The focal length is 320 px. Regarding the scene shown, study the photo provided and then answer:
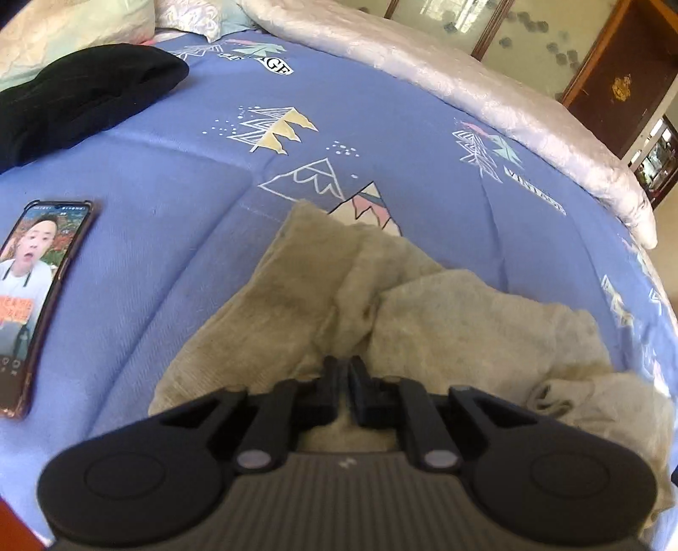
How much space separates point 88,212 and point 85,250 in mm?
31

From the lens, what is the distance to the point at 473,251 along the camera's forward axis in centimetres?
29.7

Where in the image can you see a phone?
(38,297)

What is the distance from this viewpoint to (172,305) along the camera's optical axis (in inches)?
6.36

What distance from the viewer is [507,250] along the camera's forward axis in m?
0.323

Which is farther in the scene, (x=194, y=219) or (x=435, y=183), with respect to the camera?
(x=435, y=183)

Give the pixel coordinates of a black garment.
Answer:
(76, 93)

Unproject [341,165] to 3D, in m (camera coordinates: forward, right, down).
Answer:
(0.308, -0.006, -0.129)

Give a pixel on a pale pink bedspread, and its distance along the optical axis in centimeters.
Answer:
(466,85), 65.0 centimeters

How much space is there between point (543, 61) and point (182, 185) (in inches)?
94.10

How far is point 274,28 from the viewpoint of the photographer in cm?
62.2

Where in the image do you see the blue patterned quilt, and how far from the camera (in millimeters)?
[170, 204], 204 millimeters

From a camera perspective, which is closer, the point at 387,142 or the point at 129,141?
the point at 129,141

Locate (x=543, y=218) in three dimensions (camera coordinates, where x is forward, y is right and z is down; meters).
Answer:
(0.439, 0.323, -0.118)

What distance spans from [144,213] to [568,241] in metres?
0.569

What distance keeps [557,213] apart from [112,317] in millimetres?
651

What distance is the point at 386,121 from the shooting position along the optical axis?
0.432 m

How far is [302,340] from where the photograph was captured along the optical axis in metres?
0.146

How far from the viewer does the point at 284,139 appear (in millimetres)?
306

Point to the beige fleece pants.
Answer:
[305,297]

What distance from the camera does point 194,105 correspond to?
30.2 cm

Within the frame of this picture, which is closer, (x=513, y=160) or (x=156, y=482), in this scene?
(x=156, y=482)
